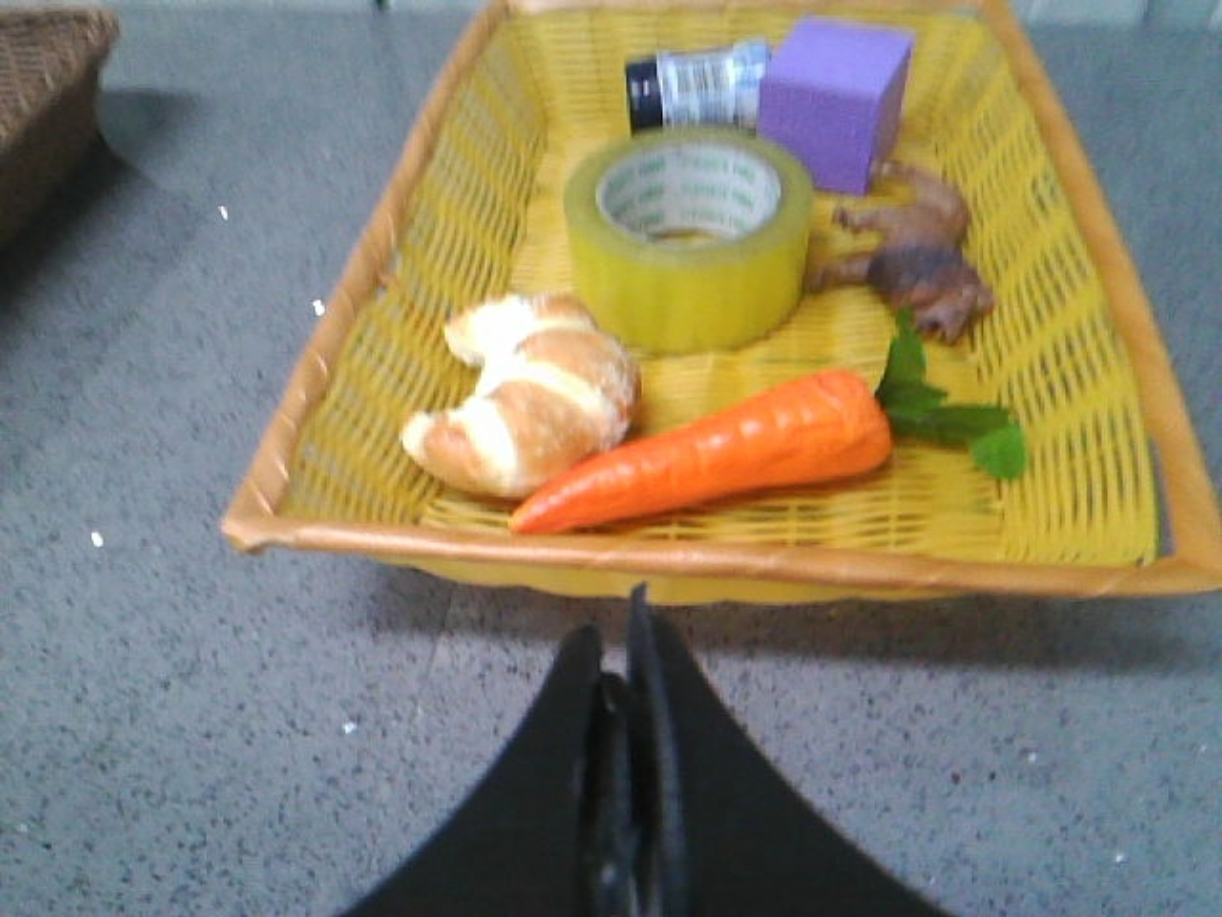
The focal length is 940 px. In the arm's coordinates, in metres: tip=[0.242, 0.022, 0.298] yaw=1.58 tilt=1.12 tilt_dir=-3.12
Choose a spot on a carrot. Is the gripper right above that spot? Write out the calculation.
Carrot: at (816, 428)
Going straight down, the gripper lands: below the picture
Gap right in the picture ~ 0.064 m
Gap up in the picture ~ 0.170 m
Picture right, in the arm's axes = (cos(yaw), sin(yaw)) = (cos(1.58), sin(1.58)) = (-0.009, 1.000)
Picture up, in the arm's axes = (-sin(yaw), cos(yaw)) = (-1.000, -0.009)
Move = gap right * picture right + gap up * picture up = 0.064 * (-0.009, 1.000) + 0.170 * (-1.000, -0.009) = (-0.171, 0.062) m
Goal = tip + move = (0.242, 0.022) + (-0.171, 0.062) = (0.071, 0.084) m
Length of the move = sqrt((-0.171)**2 + 0.062**2) = 0.182 m
Lined up (within 0.02 m)? 0.182 >= 0.02, so no
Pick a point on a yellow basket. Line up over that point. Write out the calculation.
Yellow basket: at (1110, 514)
Going straight down, the gripper lands: below the picture
Gap right in the picture ~ 0.145 m
Gap up in the picture ~ 0.127 m
Picture right, in the arm's axes = (cos(yaw), sin(yaw)) = (cos(1.58), sin(1.58)) = (-0.009, 1.000)
Picture up, in the arm's axes = (-sin(yaw), cos(yaw)) = (-1.000, -0.009)
Move = gap right * picture right + gap up * picture up = 0.145 * (-0.009, 1.000) + 0.127 * (-1.000, -0.009) = (-0.128, 0.144) m
Goal = tip + move = (0.242, 0.022) + (-0.128, 0.144) = (0.114, 0.166) m
Length of the move = sqrt((-0.128)**2 + 0.144**2) = 0.193 m
Lined up before the move (within 0.02 m)? 0.193 >= 0.02, so no
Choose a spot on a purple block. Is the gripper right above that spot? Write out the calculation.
Purple block: at (833, 81)
Going straight down, the gripper lands: below the picture
Gap right in the picture ~ 0.101 m
Gap up in the picture ~ 0.371 m
Picture right, in the arm's axes = (cos(yaw), sin(yaw)) = (cos(1.58), sin(1.58)) = (-0.009, 1.000)
Picture up, in the arm's axes = (-sin(yaw), cos(yaw)) = (-1.000, -0.009)
Move = gap right * picture right + gap up * picture up = 0.101 * (-0.009, 1.000) + 0.371 * (-1.000, -0.009) = (-0.372, 0.098) m
Goal = tip + move = (0.242, 0.022) + (-0.372, 0.098) = (-0.130, 0.120) m
Length of the move = sqrt((-0.372)**2 + 0.098**2) = 0.385 m
Lined up (within 0.02 m)? 0.385 >= 0.02, so no
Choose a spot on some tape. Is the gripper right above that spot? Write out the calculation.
Tape: at (690, 218)
Going straight down, the gripper lands: below the picture
Gap right in the picture ~ 0.031 m
Gap up in the picture ~ 0.341 m
Picture right, in the arm's axes = (cos(yaw), sin(yaw)) = (cos(1.58), sin(1.58)) = (-0.009, 1.000)
Picture up, in the arm's axes = (-sin(yaw), cos(yaw)) = (-1.000, -0.009)
Move = gap right * picture right + gap up * picture up = 0.031 * (-0.009, 1.000) + 0.341 * (-1.000, -0.009) = (-0.341, 0.028) m
Goal = tip + move = (0.242, 0.022) + (-0.341, 0.028) = (-0.099, 0.050) m
Length of the move = sqrt((-0.341)**2 + 0.028**2) = 0.342 m
Lined up (within 0.02 m)? 0.342 >= 0.02, so no
